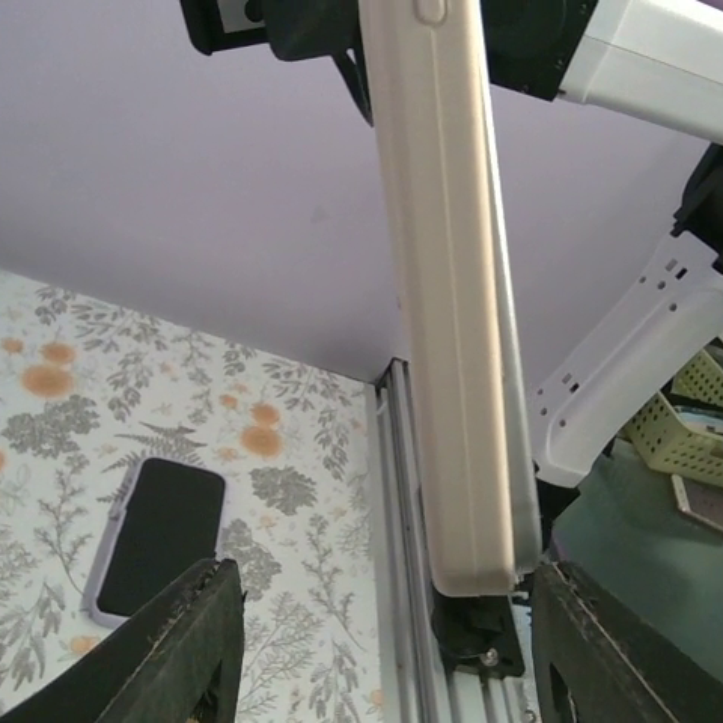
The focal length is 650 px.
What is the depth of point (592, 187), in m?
0.727
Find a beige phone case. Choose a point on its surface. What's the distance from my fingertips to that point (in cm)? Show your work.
Where the fingertips would meet: pixel (390, 595), depth ≈ 9.5 cm
Beige phone case: pixel (420, 36), depth ≈ 7.9 cm
Ahead = object depth - fingertip depth = 7.9 - 9.5 = -1.6 cm
Right of the fingertips ≈ 0.3 cm
Down from the fingertips ≈ -7.4 cm
Straight-line distance = sqrt(ahead^2 + right^2 + down^2) = sqrt((-1.6)^2 + 0.3^2 + (-7.4)^2) = 7.6 cm
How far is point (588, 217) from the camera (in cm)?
74.7
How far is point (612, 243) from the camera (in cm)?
76.7
